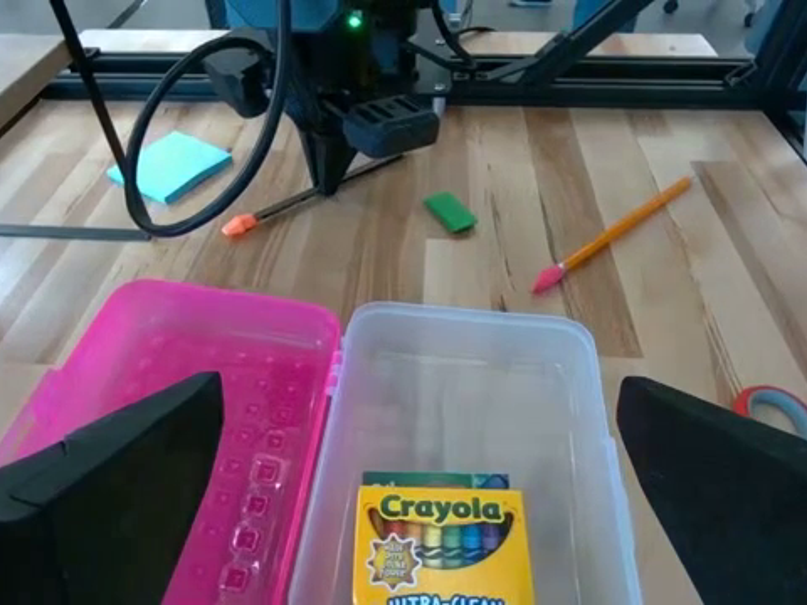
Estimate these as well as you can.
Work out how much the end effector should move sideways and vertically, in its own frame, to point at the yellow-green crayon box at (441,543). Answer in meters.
0.012 meters to the right / 0.106 meters down
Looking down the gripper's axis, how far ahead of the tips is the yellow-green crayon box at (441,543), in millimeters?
74 millimeters
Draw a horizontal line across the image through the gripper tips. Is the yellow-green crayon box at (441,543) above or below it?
below
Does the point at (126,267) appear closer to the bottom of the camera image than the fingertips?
no
